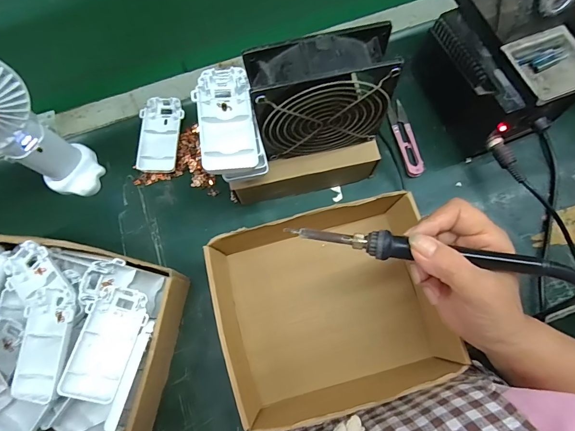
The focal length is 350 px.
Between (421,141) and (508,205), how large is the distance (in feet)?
0.42

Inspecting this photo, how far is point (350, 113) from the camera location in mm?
317

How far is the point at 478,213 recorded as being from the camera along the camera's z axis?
0.25 meters

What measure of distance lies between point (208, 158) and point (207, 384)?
0.24 meters

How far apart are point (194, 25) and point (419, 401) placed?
72.1 cm

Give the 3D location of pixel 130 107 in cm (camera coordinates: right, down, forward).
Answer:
(-20.1, -13.8, 45.4)

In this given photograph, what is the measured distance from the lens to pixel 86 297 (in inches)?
12.33

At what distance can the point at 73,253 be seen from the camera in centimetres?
35.6

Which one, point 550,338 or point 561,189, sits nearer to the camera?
point 550,338

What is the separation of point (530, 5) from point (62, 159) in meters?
0.49

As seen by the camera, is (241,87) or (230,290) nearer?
(241,87)

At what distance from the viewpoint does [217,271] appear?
1.255 ft

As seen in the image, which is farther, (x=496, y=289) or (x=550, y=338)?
(x=550, y=338)

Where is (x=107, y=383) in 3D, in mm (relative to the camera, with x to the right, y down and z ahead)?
(-154, 144, 293)

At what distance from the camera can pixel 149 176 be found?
1.400 ft

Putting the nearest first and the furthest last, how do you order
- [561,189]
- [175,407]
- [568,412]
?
[568,412], [175,407], [561,189]

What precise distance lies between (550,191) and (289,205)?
1.016 feet

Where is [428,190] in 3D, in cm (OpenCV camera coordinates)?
(16.8, -2.9, 41.5)

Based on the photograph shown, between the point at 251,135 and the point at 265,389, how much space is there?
0.26 meters

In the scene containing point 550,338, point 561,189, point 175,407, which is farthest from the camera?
point 561,189

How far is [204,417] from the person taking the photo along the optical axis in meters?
0.35

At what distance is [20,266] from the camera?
1.116 feet

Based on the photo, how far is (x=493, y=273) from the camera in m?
0.24
